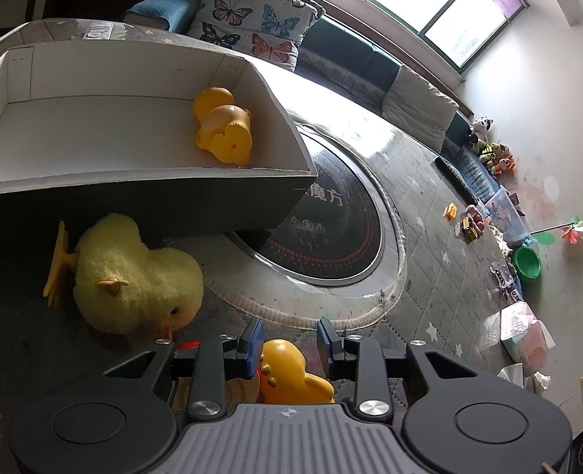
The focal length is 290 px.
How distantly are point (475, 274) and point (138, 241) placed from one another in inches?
20.21

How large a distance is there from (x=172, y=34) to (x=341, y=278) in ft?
1.721

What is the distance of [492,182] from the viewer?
1829 millimetres

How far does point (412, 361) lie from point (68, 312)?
18.6 centimetres

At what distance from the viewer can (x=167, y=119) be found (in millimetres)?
263

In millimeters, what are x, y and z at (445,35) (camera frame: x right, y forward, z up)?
(1523, 2064, 2046)

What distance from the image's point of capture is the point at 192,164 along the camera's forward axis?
246 mm

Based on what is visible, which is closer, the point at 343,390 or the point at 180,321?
the point at 180,321

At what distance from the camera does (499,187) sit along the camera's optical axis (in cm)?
189.6

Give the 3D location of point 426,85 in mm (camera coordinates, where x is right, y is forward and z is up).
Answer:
(955, 1701, 1100)

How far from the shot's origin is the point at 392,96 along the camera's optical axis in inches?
69.99

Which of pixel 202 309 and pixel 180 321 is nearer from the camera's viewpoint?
pixel 180 321

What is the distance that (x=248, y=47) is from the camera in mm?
1236

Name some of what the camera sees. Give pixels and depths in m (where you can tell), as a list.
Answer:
- green bowl [526, 262]: 1.514 m
- round black glass hob [327, 231]
- grey cardboard box [171, 176]: 0.144 m
- fluffy yellow chick [133, 277]: 0.125 m
- yellow duck toy [222, 126]: 0.225 m

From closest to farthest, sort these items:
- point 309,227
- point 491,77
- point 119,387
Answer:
point 119,387
point 309,227
point 491,77

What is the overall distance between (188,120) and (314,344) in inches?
9.92

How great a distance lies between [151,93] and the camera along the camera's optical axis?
0.870 feet

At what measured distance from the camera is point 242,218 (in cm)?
21.9
